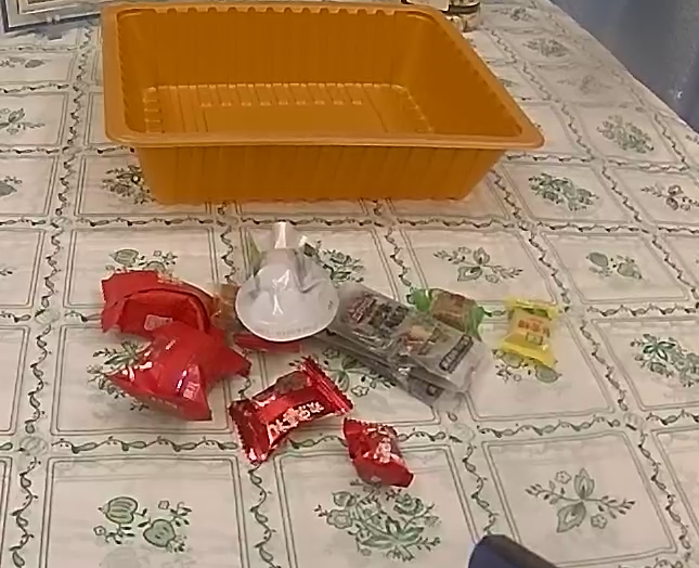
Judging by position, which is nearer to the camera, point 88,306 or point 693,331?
point 88,306

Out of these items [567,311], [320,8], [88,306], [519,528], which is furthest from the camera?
[320,8]

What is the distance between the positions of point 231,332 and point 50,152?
218 mm

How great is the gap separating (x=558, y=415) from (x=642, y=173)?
300mm

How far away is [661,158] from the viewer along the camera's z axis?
650 millimetres

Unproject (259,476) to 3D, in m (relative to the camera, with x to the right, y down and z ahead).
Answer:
(-0.038, 0.084, 0.345)

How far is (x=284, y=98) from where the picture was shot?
0.616 m

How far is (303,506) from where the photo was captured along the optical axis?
336 mm

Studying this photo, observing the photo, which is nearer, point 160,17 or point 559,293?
point 559,293

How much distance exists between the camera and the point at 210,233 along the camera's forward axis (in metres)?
0.475

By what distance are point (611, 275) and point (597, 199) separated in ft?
0.299

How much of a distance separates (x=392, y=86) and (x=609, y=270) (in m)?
0.247

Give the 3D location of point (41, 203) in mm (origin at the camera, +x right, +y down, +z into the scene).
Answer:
(-190, -52, 476)

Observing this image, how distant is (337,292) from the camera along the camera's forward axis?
0.425m

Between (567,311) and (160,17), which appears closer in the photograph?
(567,311)

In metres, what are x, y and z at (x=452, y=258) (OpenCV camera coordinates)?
(0.063, -0.016, 0.490)

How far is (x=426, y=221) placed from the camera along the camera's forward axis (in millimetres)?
517

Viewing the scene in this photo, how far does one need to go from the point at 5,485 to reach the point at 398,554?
0.559 feet

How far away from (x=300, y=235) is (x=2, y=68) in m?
0.305

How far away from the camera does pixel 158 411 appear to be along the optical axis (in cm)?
36.2

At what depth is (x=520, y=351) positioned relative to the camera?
0.428 metres

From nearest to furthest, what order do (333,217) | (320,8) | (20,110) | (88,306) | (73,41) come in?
(88,306), (333,217), (20,110), (320,8), (73,41)

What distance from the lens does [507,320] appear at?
454 mm
